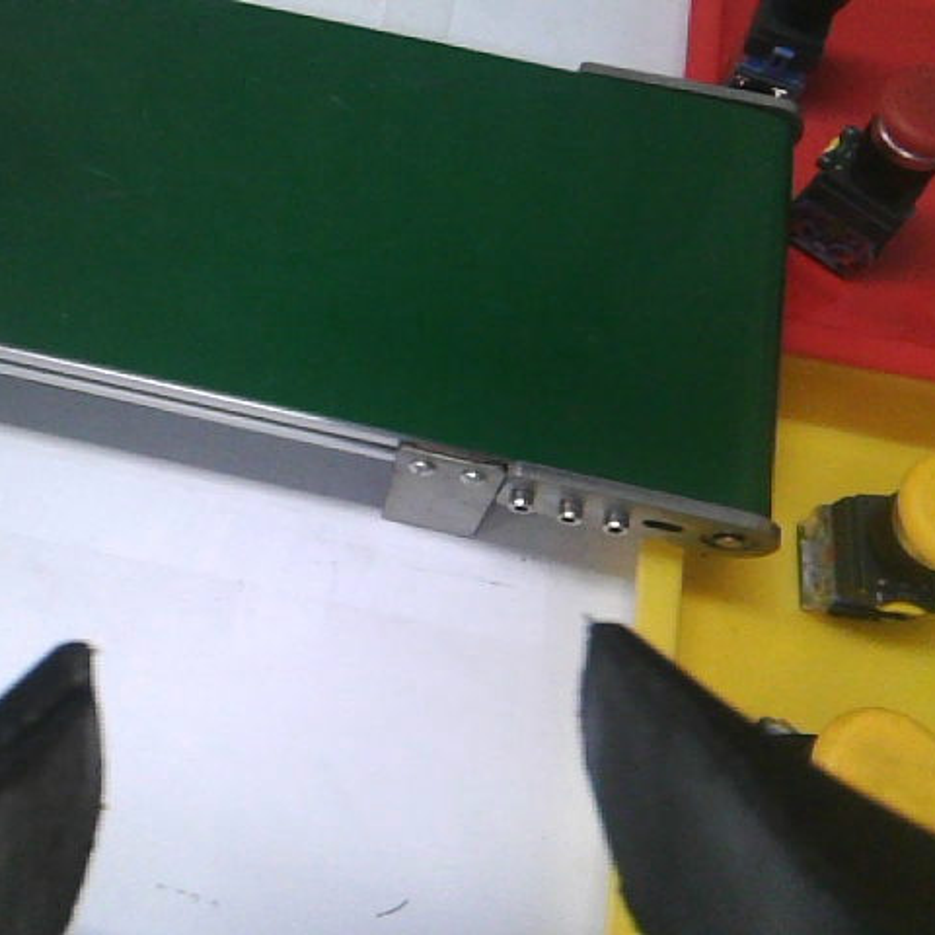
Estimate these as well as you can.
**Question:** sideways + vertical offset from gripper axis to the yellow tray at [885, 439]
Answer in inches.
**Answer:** right by 7.9 in; down by 2.1 in

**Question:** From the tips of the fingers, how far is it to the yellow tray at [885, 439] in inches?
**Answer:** about 12.6 in

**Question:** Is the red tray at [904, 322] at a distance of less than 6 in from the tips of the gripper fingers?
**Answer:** no

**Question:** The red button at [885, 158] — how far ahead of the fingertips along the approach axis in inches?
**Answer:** about 10.0 in

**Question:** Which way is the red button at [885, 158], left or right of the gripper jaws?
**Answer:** right

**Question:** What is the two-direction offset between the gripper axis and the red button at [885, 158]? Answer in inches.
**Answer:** right by 7.4 in; up by 1.8 in

